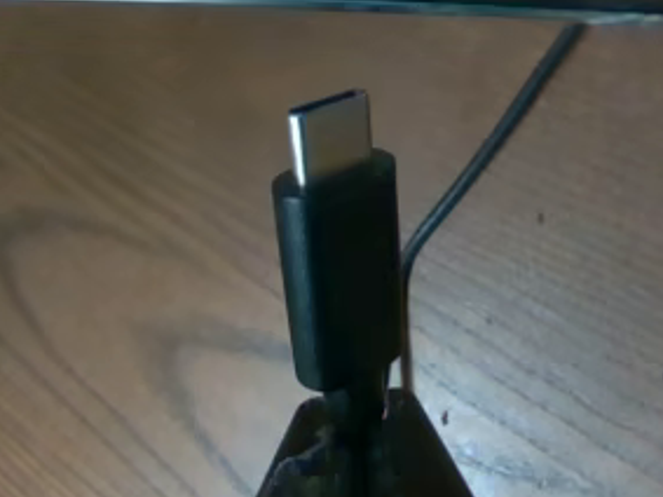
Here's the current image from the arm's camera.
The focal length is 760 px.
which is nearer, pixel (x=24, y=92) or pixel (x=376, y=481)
I'd say pixel (x=376, y=481).
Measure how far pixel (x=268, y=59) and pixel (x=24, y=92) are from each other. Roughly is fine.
Straight line: 14 cm.
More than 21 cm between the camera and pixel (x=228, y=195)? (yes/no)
Yes.
